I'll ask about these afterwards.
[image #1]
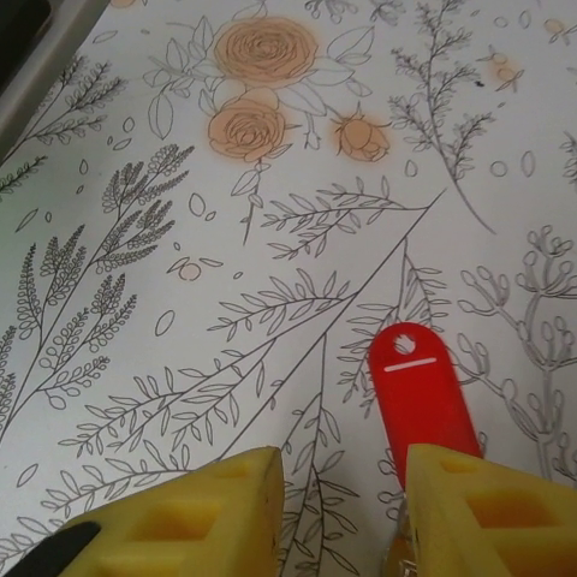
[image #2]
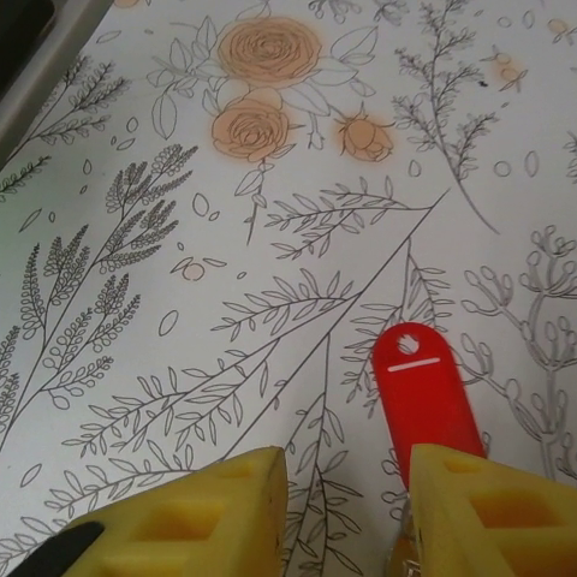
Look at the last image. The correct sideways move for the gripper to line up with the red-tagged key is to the right.
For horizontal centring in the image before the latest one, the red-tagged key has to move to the left.
